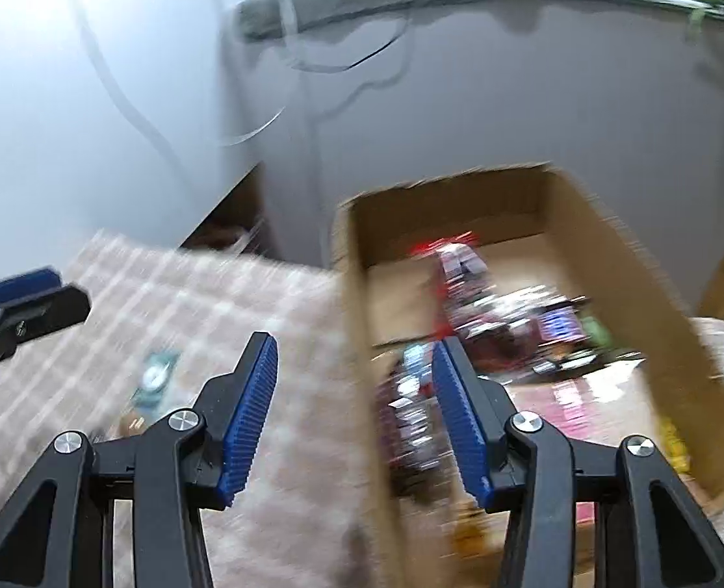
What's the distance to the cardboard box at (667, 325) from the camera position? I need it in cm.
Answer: 17.3 cm, roughly.
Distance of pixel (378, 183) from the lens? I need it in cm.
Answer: Somewhere near 70.6 cm.
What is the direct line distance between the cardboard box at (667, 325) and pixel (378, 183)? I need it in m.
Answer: It comes to 0.594 m.
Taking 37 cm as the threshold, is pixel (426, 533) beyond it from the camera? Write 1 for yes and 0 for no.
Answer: 0
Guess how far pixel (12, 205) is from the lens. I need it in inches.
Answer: It's roughly 12.3 in from the lens.
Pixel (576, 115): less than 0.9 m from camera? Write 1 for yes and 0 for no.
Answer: 1
